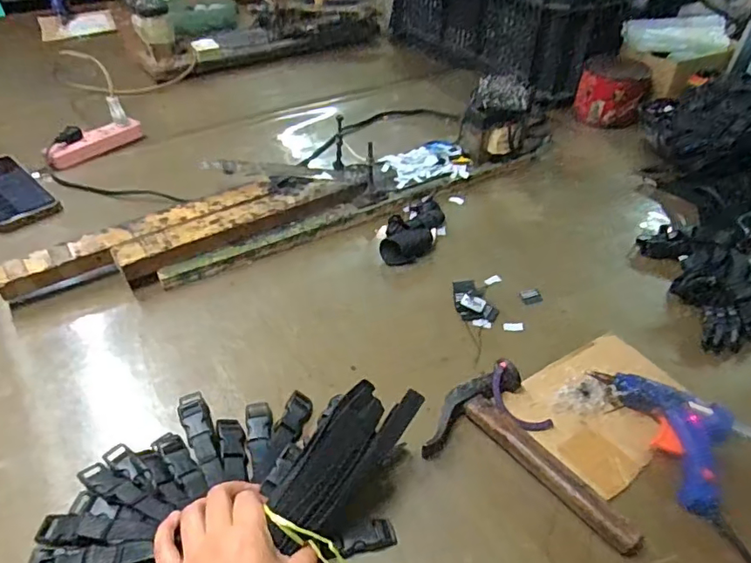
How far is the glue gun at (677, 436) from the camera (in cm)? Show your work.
Opposite edges: (615, 373), (714, 515)
Real size: about 15.2 cm
Apparent size = sqrt((714 - 615)^2 + (515 - 373)^2) = 173 px
Focal length: about 540 px
Distance from the camera = focal length * real size / apparent size = 540 * 15.2 / 173 = 47.4 cm
